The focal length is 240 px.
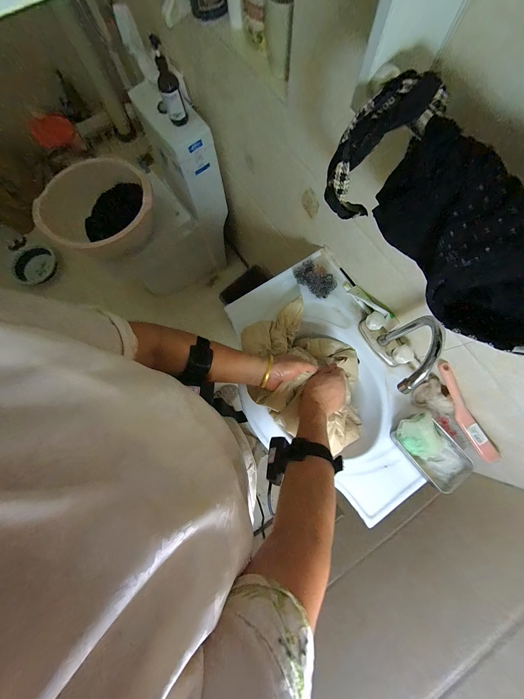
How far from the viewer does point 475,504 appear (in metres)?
0.57

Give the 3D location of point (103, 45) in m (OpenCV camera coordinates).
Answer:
(-0.461, -0.885, 0.694)

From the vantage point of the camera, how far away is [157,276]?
4.182 feet

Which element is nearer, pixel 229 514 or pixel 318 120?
pixel 229 514

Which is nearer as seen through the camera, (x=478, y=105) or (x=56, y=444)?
(x=56, y=444)

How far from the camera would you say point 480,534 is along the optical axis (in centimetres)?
51.2

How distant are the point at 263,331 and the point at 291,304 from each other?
0.319ft

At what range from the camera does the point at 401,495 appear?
51.4 centimetres

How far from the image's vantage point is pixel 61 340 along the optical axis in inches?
6.98

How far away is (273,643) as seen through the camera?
0.558 feet

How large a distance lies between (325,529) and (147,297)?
1.32m

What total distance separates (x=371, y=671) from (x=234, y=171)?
138.9 centimetres

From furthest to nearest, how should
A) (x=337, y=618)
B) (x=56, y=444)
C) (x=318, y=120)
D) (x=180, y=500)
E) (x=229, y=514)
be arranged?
(x=337, y=618) > (x=318, y=120) > (x=229, y=514) > (x=180, y=500) > (x=56, y=444)

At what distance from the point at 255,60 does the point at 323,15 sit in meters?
0.30

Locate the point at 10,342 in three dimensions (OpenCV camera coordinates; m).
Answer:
(-0.160, -0.005, 0.152)

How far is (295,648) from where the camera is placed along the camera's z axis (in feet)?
0.58

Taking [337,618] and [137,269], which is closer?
[337,618]

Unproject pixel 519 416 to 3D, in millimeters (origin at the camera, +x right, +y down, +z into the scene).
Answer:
(465, 120, 429)

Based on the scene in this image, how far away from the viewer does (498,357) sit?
41.1 centimetres

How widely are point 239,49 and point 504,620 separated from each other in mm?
1256

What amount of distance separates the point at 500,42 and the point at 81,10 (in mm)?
932

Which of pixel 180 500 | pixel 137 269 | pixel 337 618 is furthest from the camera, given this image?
pixel 137 269

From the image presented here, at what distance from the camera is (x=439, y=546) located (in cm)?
54.8
